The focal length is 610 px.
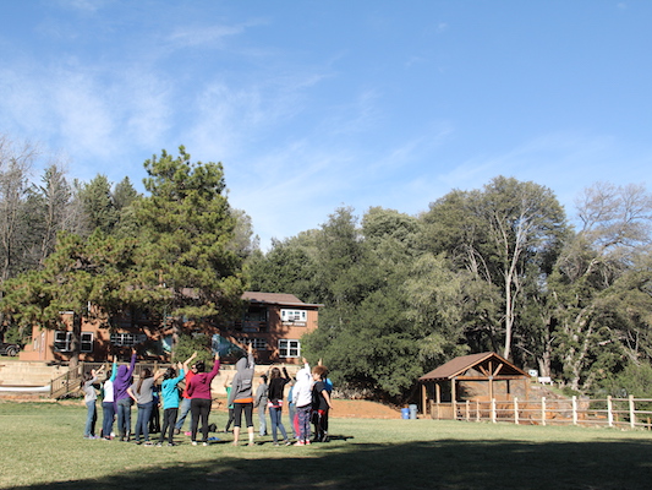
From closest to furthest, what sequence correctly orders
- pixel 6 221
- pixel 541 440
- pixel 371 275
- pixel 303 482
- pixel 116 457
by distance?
1. pixel 303 482
2. pixel 116 457
3. pixel 541 440
4. pixel 371 275
5. pixel 6 221

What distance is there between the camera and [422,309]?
44.5m

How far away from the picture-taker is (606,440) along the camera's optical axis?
14145mm

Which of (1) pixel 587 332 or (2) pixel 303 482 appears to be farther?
(1) pixel 587 332

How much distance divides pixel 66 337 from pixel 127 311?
15.2 ft

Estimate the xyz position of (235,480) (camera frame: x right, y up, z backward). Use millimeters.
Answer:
(-1101, -2864, -7400)

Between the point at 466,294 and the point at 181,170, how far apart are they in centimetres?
2496

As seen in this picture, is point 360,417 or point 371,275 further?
point 371,275

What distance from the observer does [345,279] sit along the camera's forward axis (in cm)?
4658

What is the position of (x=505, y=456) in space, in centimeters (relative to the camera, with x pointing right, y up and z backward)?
(297, -348, -1009)

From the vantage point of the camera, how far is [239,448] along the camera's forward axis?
11.0 meters

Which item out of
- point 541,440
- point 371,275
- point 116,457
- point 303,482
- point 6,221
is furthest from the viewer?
point 6,221

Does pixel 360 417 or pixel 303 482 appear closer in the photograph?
pixel 303 482

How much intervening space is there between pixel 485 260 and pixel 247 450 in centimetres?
4926

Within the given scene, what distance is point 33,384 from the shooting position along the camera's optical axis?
35.6m

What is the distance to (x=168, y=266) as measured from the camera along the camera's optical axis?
38.5 metres

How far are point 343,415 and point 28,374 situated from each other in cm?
1919

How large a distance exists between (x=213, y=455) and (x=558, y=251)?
51.6m

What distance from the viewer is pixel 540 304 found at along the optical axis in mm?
54895

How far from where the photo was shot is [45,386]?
31852 millimetres

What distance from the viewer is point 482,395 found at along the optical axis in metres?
44.3

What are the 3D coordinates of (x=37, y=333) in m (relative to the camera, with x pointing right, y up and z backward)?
(-21.84, -6.71, -45.90)

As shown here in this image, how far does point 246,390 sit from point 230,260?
29.7 meters
